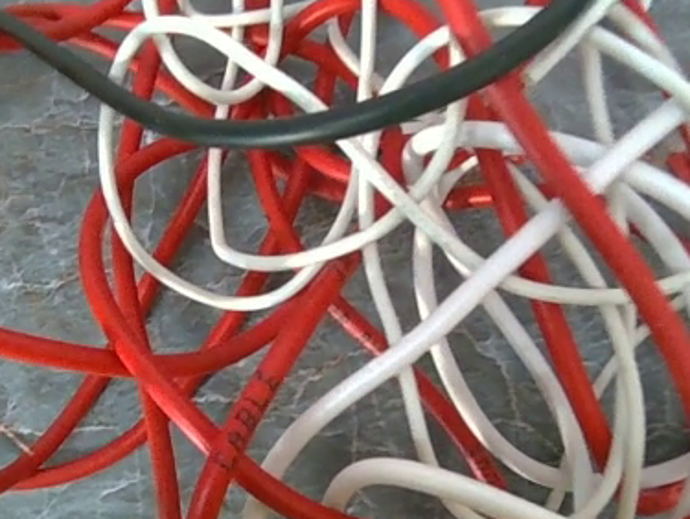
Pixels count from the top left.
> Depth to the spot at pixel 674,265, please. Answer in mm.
99 millimeters.
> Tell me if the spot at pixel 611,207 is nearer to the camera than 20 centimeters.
Yep.
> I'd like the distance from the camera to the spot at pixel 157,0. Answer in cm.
12.5 centimeters.
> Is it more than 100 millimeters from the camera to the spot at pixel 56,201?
Yep.
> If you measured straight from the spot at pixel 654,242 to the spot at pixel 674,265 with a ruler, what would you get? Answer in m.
0.004 meters.
